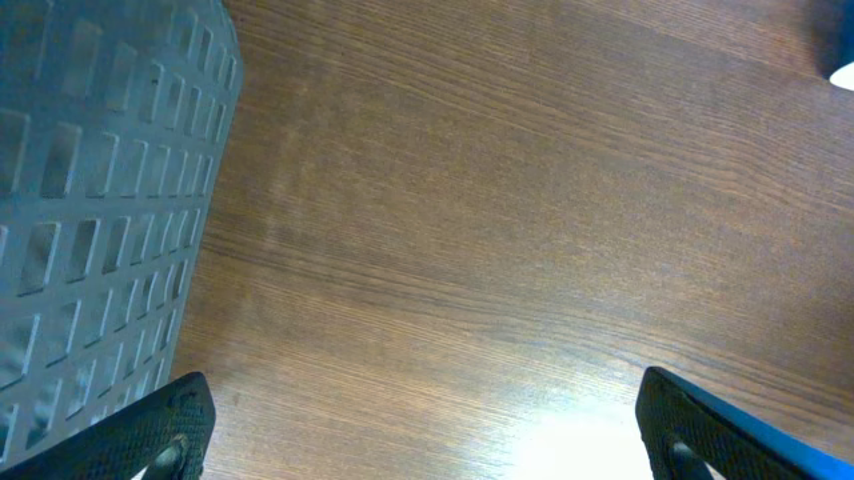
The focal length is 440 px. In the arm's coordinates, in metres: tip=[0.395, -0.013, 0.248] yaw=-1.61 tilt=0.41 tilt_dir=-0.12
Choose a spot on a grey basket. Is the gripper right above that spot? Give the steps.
Grey basket: at (123, 71)
Going straight down, the gripper lands at: (414, 266)
Gap right in the picture ≈ -0.121 m
Gap up in the picture ≈ 0.097 m
Picture right, in the arm's axes = (cos(yaw), sin(yaw)) = (cos(-1.61), sin(-1.61)) = (-0.039, -0.999)
Picture up, in the arm's axes = (-sin(yaw), cos(yaw)) = (0.999, -0.039)
Move = gap right × picture right + gap up × picture up = -0.121 × (-0.039, -0.999) + 0.097 × (0.999, -0.039) = (0.102, 0.117) m
Target = tip + move = (0.395, -0.013) + (0.102, 0.117) = (0.497, 0.104) m
Distance to move = √(0.102² + 0.117²) = 0.155 m
Lined up (within 0.02 m)? 0.155 ≥ 0.02, so no
